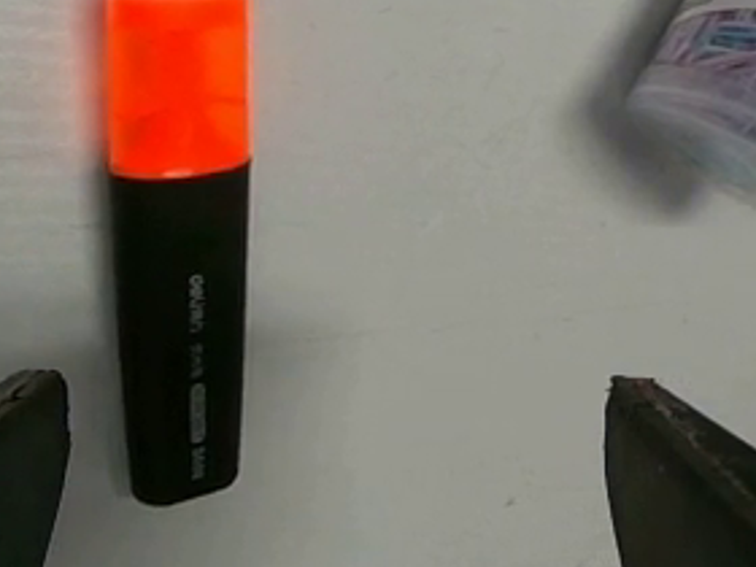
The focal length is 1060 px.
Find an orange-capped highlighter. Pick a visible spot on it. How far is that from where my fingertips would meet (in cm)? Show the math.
Where the fingertips would meet: pixel (330, 399), depth ≈ 14.9 cm
Orange-capped highlighter: pixel (176, 39), depth ≈ 18.4 cm
Forward = object depth - fingertip depth = 18.4 - 14.9 = 3.5 cm
Right of the fingertips ≈ -2.8 cm
Down from the fingertips ≈ -5.9 cm
Straight-line distance = sqrt(forward^2 + right^2 + down^2) = sqrt(3.5^2 + (-2.8)^2 + (-5.9)^2) = 7.4 cm
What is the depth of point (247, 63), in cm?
19.6
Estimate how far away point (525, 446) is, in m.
0.293
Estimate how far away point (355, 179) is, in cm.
23.2
